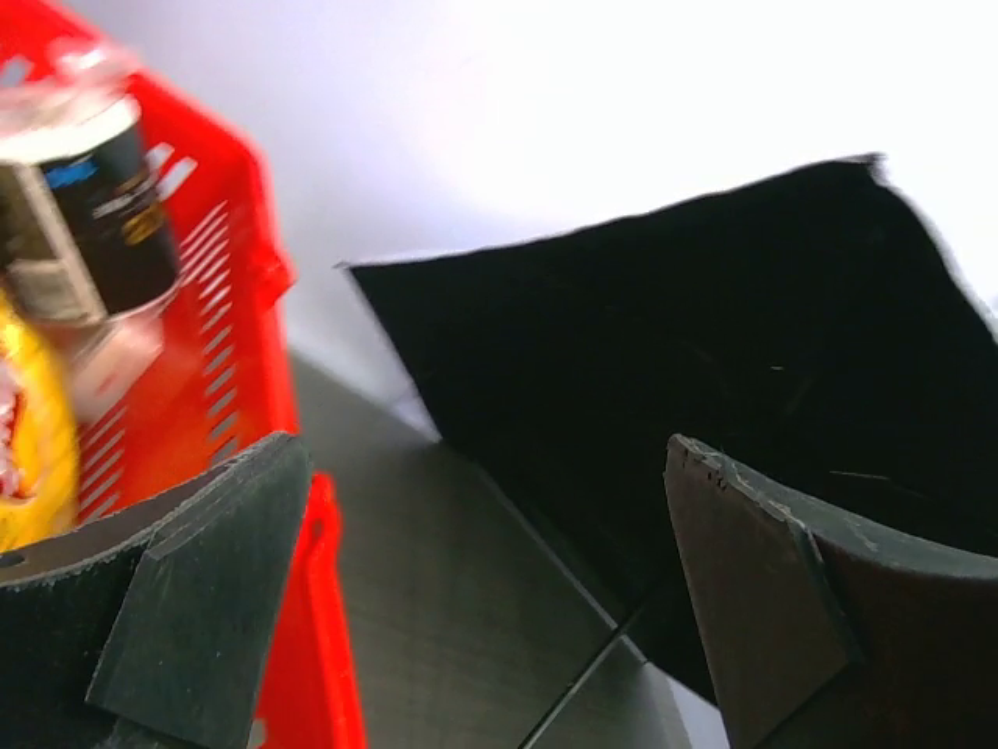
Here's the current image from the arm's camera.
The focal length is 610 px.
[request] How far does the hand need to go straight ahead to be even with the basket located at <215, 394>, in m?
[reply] Moving straight along its axis, the tool tip reaches the level of the basket located at <215, 394> after 0.111 metres.
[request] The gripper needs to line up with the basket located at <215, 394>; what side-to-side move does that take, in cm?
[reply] The sideways correction needed to align the end effector with the basket located at <215, 394> is 14.0 centimetres to the left.
